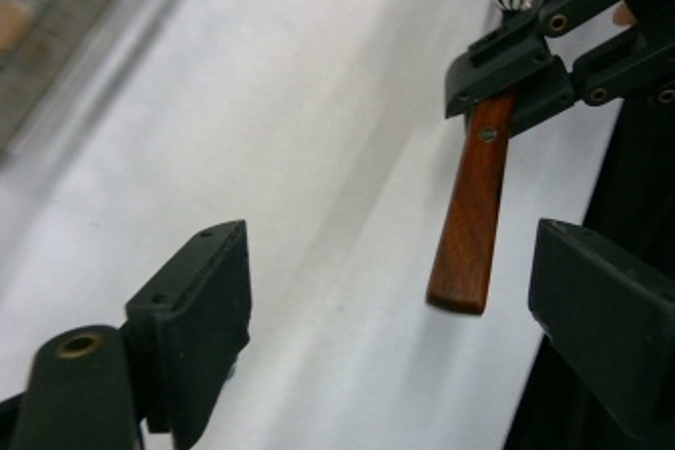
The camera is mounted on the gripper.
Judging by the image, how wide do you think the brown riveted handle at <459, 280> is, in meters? Around 0.014 m across.
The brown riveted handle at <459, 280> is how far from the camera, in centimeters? It's roughly 12.5 cm from the lens.
